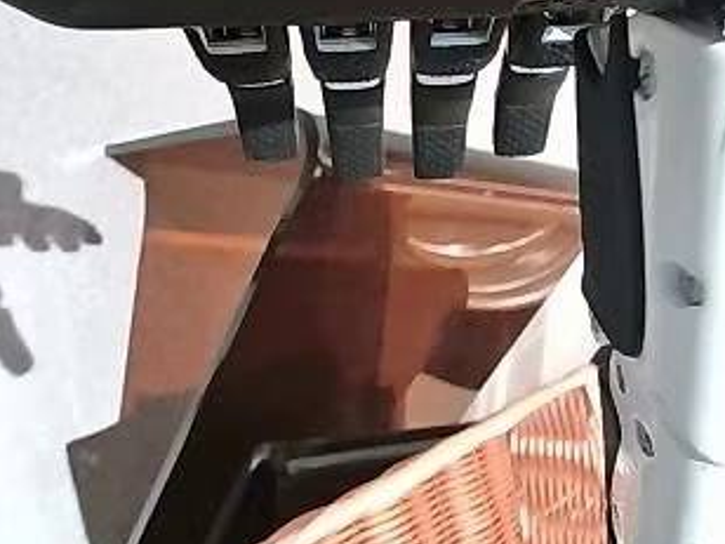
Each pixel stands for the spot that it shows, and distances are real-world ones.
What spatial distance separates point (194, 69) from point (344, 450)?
43.9 centimetres

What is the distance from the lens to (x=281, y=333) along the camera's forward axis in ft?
1.540

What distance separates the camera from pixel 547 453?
17.81 inches

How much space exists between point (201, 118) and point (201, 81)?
37 millimetres

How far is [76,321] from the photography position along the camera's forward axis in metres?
0.631

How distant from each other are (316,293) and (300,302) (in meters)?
0.011

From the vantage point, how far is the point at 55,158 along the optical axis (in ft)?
2.062

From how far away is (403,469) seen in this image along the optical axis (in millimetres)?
370

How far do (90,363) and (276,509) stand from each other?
0.302 meters

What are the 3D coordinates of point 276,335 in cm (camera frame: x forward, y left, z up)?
(47.0, 5.1, -3.8)

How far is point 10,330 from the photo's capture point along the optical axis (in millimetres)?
601

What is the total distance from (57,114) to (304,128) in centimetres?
33.5

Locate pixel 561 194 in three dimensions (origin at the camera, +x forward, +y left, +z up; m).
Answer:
(0.491, -0.132, 0.052)

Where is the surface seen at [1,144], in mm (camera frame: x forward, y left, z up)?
(603, 282, 101)

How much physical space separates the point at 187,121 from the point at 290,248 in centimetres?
33.4

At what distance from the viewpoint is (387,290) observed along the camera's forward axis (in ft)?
1.613

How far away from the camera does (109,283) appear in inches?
25.57

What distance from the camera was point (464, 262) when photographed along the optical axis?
1.671ft
